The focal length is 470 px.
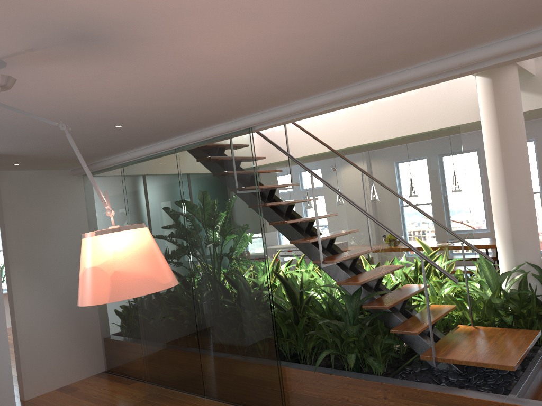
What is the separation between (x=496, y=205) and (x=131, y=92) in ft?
10.2

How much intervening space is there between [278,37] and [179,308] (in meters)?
3.08

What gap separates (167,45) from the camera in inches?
75.5

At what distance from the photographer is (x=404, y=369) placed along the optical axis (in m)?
3.47

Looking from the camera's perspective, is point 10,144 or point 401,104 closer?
point 10,144

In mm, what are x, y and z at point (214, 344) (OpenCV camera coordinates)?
(-498, 1240, 4112)

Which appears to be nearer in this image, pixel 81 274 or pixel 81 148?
pixel 81 274

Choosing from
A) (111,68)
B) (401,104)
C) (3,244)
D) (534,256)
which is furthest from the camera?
(401,104)

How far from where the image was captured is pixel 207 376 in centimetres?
420

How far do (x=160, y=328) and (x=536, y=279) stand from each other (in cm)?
341

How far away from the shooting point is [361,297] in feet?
12.2

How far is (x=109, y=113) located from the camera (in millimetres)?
2947

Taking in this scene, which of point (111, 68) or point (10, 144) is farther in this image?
point (10, 144)

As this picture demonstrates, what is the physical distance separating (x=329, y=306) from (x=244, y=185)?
1.29 m

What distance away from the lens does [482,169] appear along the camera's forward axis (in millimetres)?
9266

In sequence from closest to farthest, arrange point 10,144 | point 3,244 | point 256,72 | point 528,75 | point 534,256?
point 256,72
point 10,144
point 534,256
point 528,75
point 3,244

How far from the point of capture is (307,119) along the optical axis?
613 centimetres

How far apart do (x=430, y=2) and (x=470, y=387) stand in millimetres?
2325

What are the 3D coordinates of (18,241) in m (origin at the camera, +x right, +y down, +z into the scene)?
(-2.61, 0.40, 4.84)

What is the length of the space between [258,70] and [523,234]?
9.02 ft

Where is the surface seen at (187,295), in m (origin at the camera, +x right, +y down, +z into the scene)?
(-0.77, 0.85, 4.31)

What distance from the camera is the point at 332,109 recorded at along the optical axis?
3.28 m

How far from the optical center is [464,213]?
5.07m
